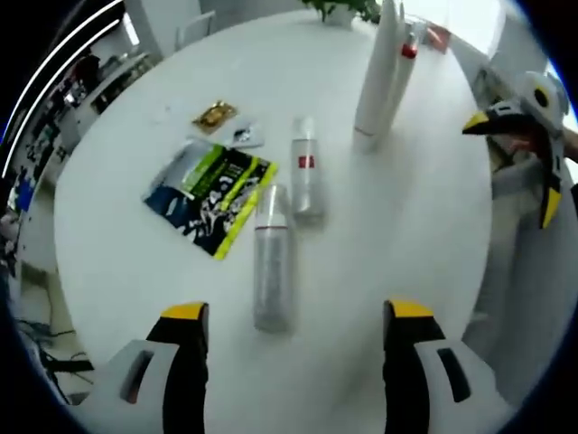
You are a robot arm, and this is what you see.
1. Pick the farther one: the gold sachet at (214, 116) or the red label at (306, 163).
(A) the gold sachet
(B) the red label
(A)
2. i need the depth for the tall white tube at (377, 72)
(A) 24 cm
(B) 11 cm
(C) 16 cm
(B)
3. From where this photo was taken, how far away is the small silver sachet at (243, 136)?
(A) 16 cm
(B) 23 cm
(B)
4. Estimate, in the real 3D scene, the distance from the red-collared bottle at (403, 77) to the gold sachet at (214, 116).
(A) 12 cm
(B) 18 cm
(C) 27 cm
(C)
